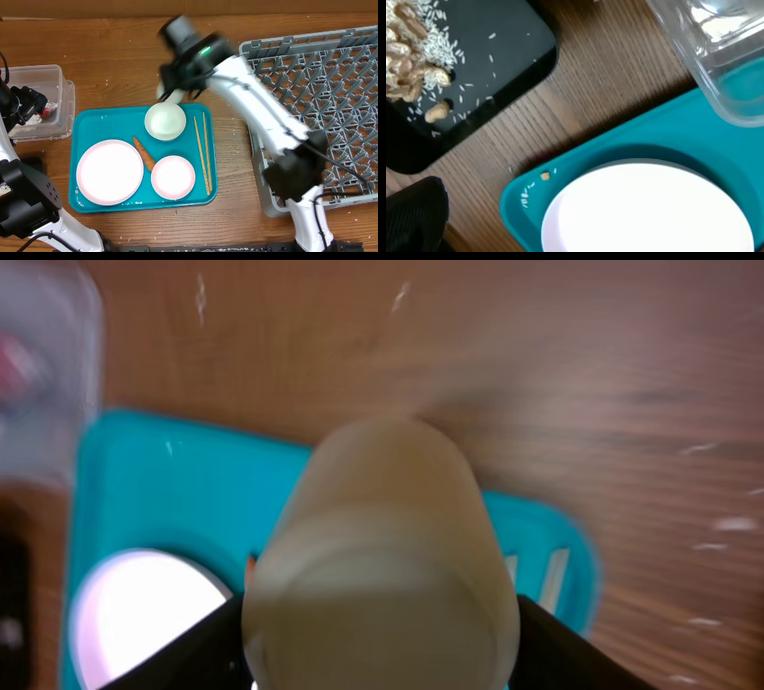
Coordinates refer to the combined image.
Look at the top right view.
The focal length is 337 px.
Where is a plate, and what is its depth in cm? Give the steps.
Pixel: (649, 216)
Edges: (546, 212), (742, 212)
Size in the image = 742 - 546 = 196 px
True size ≈ 16.7 cm
Distance from the camera = focal length · true size / size in the image = 337 · 16.7 / 196 = 28.7 cm
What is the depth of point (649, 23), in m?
0.249
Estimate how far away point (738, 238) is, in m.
0.288
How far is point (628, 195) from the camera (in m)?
0.297
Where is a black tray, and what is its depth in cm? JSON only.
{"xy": [500, 45], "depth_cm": 26.4}
